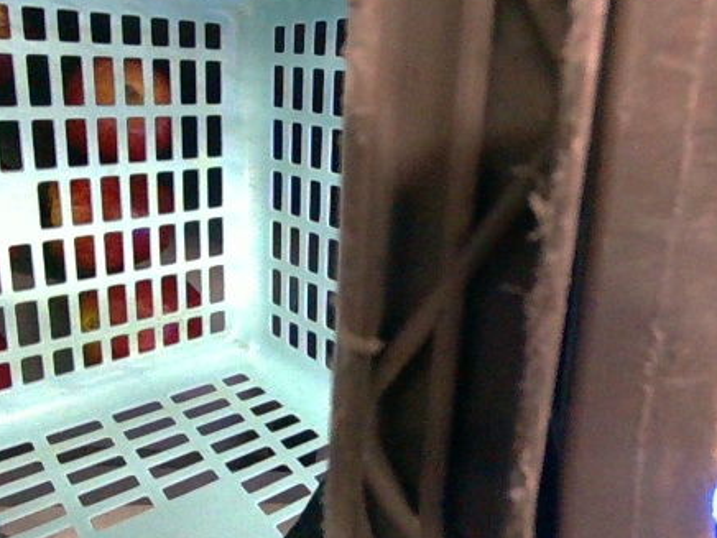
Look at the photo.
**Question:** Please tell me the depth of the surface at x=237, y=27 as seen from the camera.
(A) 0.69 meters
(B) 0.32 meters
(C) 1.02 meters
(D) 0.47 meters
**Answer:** B

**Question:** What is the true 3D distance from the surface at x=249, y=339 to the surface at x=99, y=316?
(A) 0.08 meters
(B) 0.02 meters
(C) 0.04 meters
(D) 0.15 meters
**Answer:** A

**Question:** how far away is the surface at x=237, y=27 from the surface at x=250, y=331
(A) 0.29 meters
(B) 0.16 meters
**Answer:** B

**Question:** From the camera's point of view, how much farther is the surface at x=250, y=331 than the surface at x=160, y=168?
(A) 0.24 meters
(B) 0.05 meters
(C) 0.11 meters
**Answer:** B

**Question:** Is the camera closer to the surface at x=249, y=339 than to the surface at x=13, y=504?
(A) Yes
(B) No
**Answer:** B

